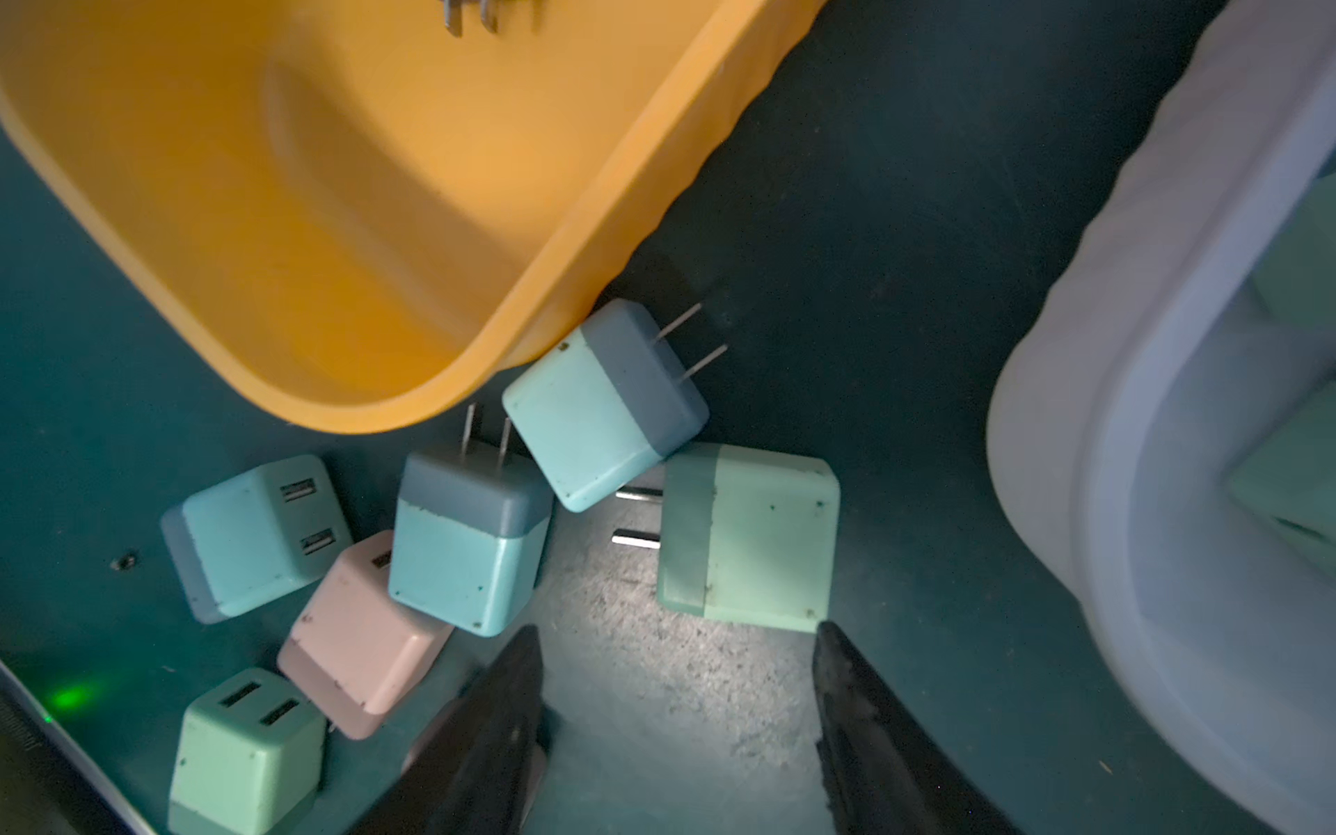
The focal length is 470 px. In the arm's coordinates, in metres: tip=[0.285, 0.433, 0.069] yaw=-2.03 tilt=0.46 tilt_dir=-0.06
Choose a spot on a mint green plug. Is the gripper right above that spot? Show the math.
Mint green plug: at (749, 538)
Going straight down, the gripper lands at: (707, 598)
Offset right in the picture ≈ 0.011 m
Offset up in the picture ≈ 0.016 m
Picture right, in the arm's axes = (cos(yaw), sin(yaw)) = (cos(-2.03), sin(-2.03)) = (-0.443, -0.896)
Picture up, in the arm's axes = (-sin(yaw), cos(yaw)) = (0.896, -0.443)
Move = offset right × picture right + offset up × picture up = 0.011 × (-0.443, -0.896) + 0.016 × (0.896, -0.443) = (0.009, -0.017) m
New position = tip + move = (0.285, 0.433) + (0.009, -0.017) = (0.294, 0.416) m
Length of the move = √(0.009² + (-0.017)²) = 0.019 m
Lined up (within 0.02 m)? 0.019 < 0.02, so yes
